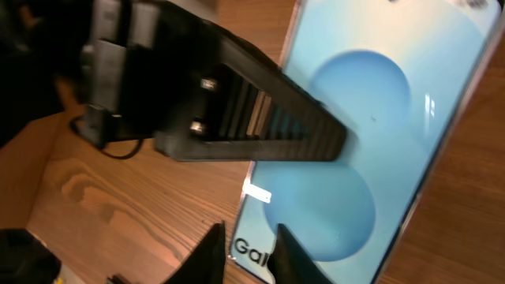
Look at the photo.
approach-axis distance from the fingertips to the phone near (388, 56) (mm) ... 34
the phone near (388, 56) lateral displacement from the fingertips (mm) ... right by 55
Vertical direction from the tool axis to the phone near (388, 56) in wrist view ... up
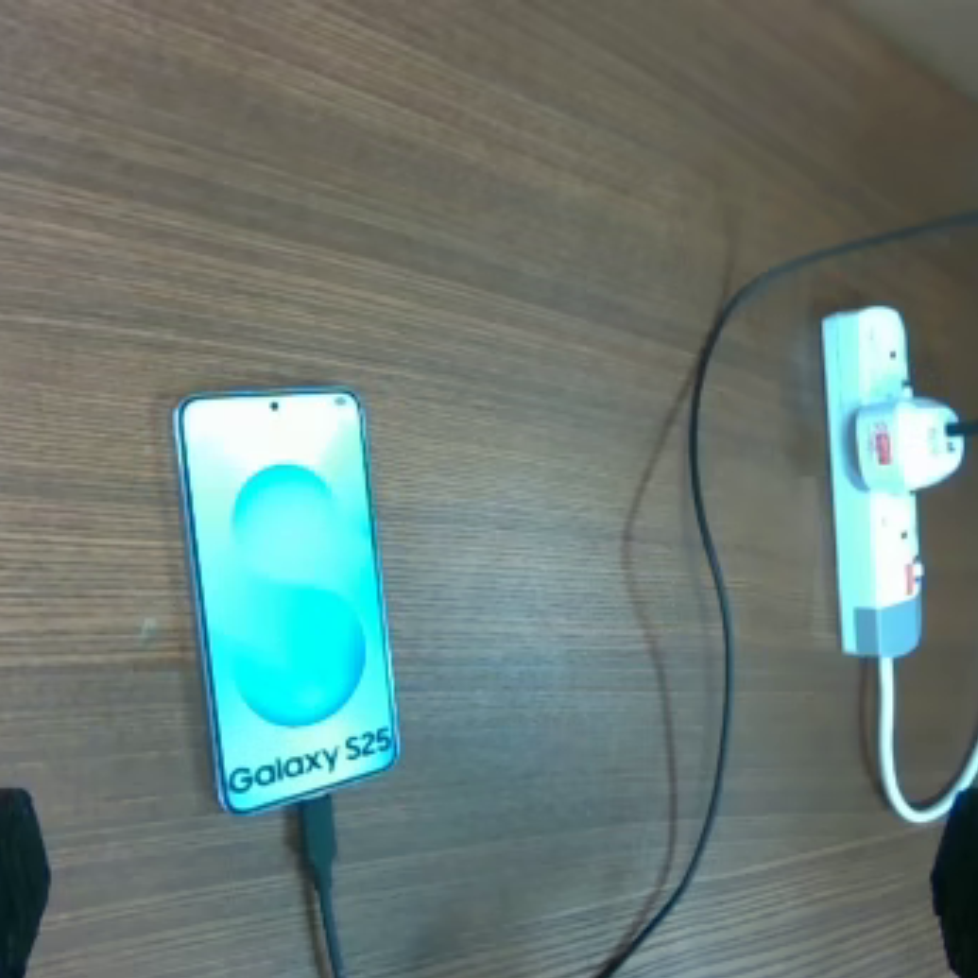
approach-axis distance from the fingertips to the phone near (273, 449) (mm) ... 233
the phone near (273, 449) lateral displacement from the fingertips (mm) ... left by 80
